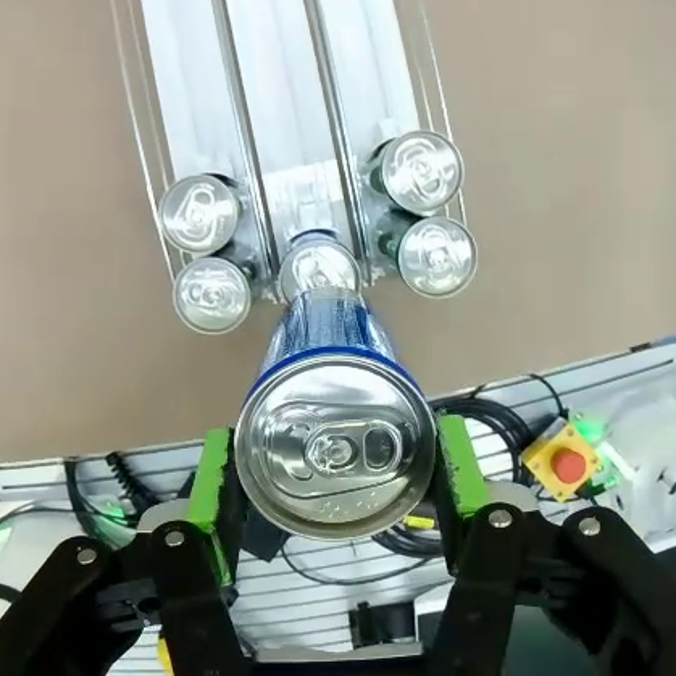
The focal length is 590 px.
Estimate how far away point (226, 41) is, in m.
0.46
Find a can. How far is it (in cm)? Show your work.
Position in the image: (336, 425)
Endpoints: (254, 383), (432, 459)
Apparent span = sqrt((432 - 254)^2 + (459 - 383)^2) = 194 px
Real span: about 4.6 cm
Depth = focal length * real span / apparent span = 590 * 4.6 / 194 = 14.0 cm
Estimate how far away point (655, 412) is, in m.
0.64
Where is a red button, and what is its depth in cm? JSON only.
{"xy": [570, 465], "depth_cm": 59.0}
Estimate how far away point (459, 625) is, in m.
0.08
